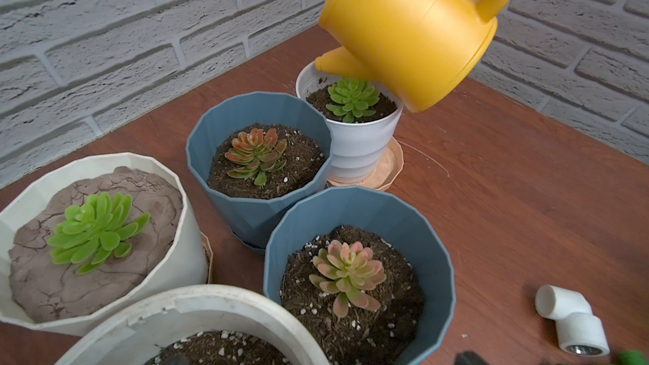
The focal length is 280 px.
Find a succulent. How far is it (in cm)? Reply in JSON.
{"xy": [91, 232], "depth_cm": 20.7}
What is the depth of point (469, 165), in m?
0.43
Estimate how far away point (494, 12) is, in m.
0.21
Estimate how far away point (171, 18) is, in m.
0.45
